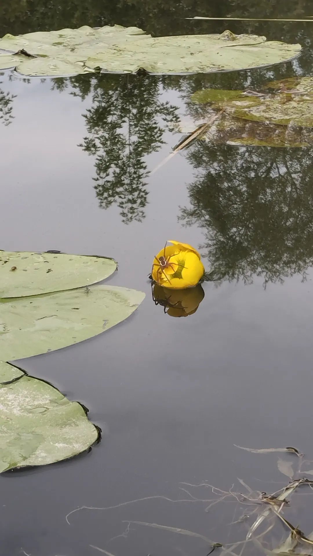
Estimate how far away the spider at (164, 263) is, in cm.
121.2
